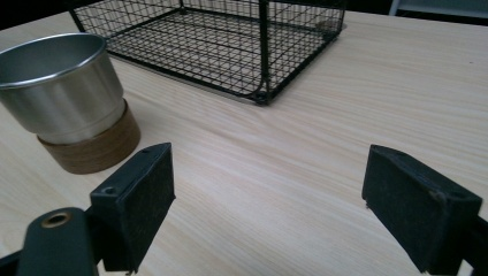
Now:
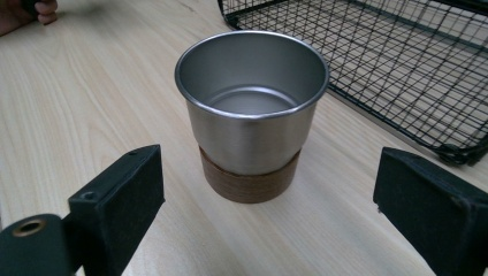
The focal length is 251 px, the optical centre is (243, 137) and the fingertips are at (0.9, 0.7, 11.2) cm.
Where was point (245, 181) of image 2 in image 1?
[75, 148]
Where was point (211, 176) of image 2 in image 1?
[55, 157]
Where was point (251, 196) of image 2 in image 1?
[92, 162]
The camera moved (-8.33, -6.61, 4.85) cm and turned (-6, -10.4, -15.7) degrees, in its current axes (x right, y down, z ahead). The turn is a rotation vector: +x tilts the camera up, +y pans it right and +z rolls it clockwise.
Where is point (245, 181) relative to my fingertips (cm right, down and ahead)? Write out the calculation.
Same point in image 1: (75, 148)
Lens distortion: small
With the camera's turn undone = (75, 148) rotated by (6, 10.4, 15.7) degrees = (139, 86)
Disparity in x = 139 - 245 = -106 px
Pixels from centre = 139 - 243 = -104 px
Depth = (focal length * move right - pixels from centre * move ahead) / disparity = (251 * (-8.33) - (-104) * 4.85) / (-106) = (-2090.83 - (-504.4)) / (-106) = -1586.43 / (-106) = 15.0 cm
Right of the camera = (x - centre x) * depth / focal length = (245 - 243) * 15.0 / 251 = 0.1 cm
Down from the camera = (y - centre y) * depth / focal length = (181 - 137) * 15.0 / 251 = 2.6 cm
Offset = (right, down, depth) - fingertips = (0.1, 2.6, 15.0) - (0.9, 0.7, 11.2) = (-0.8, 1.9, 3.8) cm
Would the fingertips close on that exact spot? no
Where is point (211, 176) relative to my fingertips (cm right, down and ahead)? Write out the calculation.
Same point in image 1: (55, 157)
Lens distortion: small
With the camera's turn undone = (55, 157) rotated by (6, 10.4, 15.7) degrees = (122, 90)
Disparity in x = 122 - 211 = -89 px
Pixels from centre = 122 - 243 = -121 px
Depth = (focal length * move right - pixels from centre * move ahead) / disparity = (251 * (-8.33) - (-121) * 4.85) / (-89) = (-2090.83 - (-586.85)) / (-89) = -1503.98 / (-89) = 16.9 cm
Right of the camera = (x - centre x) * depth / focal length = (211 - 243) * 16.9 / 251 = -2.2 cm
Down from the camera = (y - centre y) * depth / focal length = (176 - 137) * 16.9 / 251 = 2.6 cm
Offset = (right, down, depth) - fingertips = (-2.2, 2.6, 16.9) - (0.9, 0.7, 11.2) = (-3.1, 1.9, 5.7) cm
Would the fingertips close on that exact spot? no
